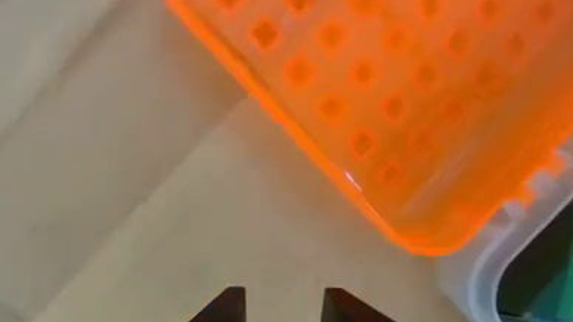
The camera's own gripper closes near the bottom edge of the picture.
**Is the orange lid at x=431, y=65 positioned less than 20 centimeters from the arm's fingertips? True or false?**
True.

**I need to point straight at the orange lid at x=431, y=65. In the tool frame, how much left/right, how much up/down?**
Right: 6.1 centimeters, then up: 5.2 centimeters.

